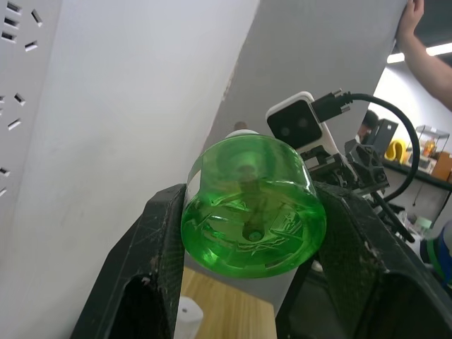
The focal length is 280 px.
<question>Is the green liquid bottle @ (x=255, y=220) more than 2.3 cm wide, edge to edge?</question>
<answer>Yes</answer>
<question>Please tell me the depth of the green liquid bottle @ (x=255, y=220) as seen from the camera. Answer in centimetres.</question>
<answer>8.3 cm</answer>
